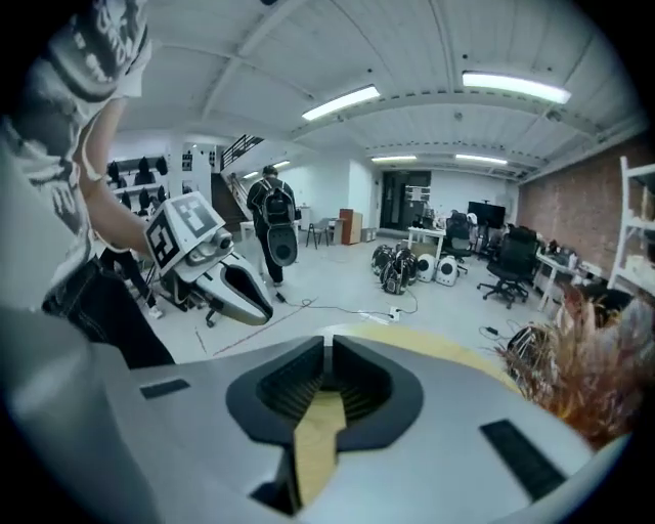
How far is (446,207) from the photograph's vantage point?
395.9 cm

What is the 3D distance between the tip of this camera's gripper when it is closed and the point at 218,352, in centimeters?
133.3

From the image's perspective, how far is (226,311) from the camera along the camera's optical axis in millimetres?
173

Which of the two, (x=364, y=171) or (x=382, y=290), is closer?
(x=382, y=290)

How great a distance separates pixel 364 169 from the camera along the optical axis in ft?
13.52

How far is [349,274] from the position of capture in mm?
2371

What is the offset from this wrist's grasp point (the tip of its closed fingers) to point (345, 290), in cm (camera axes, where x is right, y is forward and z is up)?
(24.5, 182.7, -35.8)

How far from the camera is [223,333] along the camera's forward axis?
1.11 metres

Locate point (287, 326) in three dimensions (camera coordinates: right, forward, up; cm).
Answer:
(-35.5, 129.4, -62.0)

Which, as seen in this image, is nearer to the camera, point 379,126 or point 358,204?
point 379,126

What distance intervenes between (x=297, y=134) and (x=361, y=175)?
209.6 centimetres

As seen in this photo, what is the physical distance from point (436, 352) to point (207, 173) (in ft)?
18.50

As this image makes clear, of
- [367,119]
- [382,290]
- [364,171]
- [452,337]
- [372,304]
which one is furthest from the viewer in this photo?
[364,171]

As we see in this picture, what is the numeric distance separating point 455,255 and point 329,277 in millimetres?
2364

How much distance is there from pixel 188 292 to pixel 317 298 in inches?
64.87

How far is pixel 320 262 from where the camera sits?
283.8cm

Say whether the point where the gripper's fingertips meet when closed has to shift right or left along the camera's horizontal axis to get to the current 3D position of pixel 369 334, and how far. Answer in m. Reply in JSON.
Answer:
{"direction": "right", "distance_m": 0.105}

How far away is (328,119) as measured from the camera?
2.29m

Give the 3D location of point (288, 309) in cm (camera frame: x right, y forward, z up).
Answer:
(-39.8, 152.3, -53.3)

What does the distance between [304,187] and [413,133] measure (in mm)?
3274

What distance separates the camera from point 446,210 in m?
3.98

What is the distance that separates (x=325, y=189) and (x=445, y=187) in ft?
12.25

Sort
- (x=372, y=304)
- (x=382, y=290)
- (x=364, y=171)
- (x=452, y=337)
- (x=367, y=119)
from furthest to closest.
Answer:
1. (x=364, y=171)
2. (x=367, y=119)
3. (x=382, y=290)
4. (x=372, y=304)
5. (x=452, y=337)

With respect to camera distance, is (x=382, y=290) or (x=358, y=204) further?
(x=358, y=204)

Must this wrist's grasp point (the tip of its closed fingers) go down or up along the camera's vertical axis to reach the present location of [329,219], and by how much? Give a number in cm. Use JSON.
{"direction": "up", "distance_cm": 101.6}

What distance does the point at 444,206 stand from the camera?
157.13 inches

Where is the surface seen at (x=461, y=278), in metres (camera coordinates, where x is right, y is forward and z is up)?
(2.354, 2.192, -0.367)
